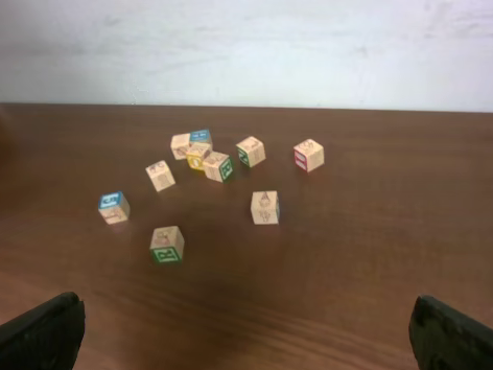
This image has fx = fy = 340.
Operator: Is the block near (166,247)'s width under 2 cm?
Robot: no
